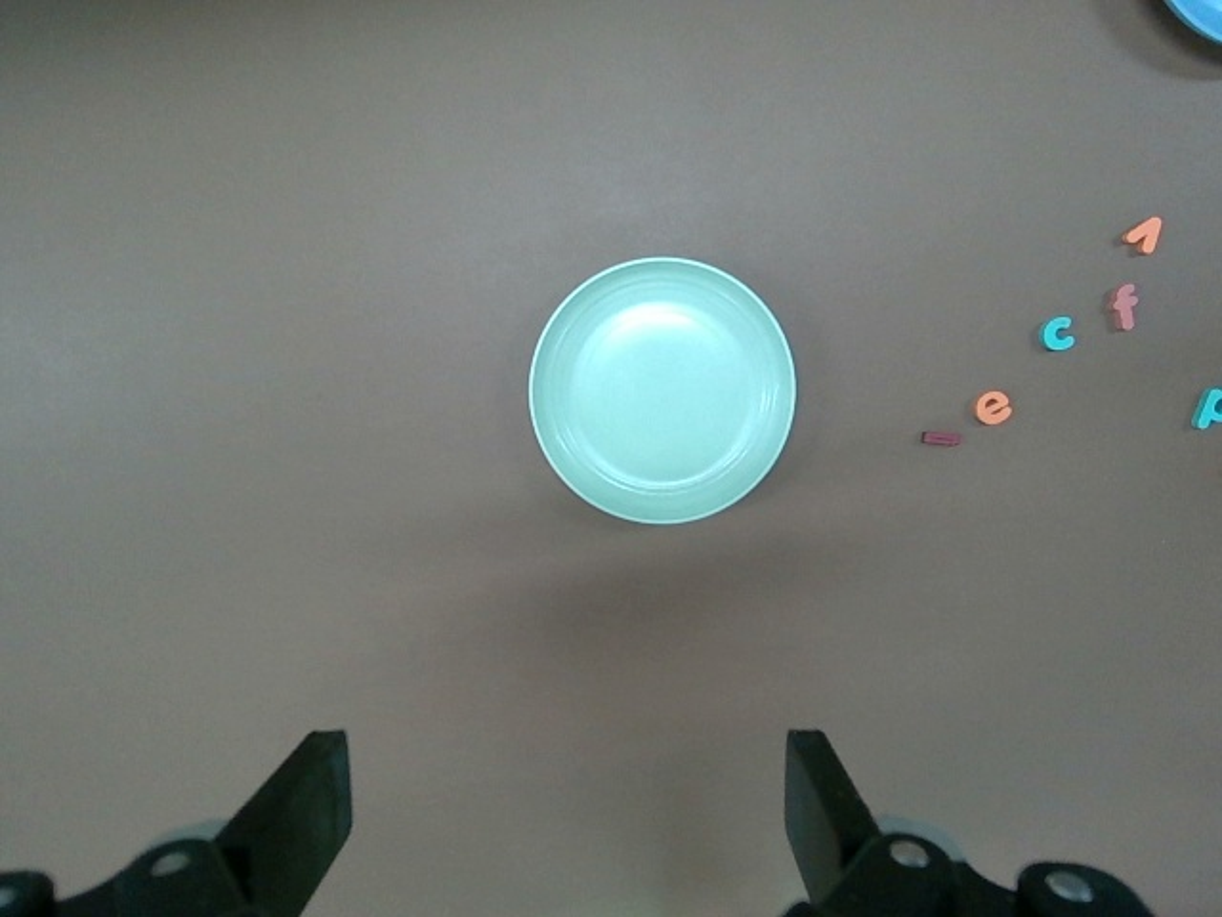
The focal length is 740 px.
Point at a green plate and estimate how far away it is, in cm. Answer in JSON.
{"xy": [663, 390], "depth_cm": 56.6}
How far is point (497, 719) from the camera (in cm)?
62.5
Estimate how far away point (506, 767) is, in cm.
63.2
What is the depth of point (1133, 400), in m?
0.562
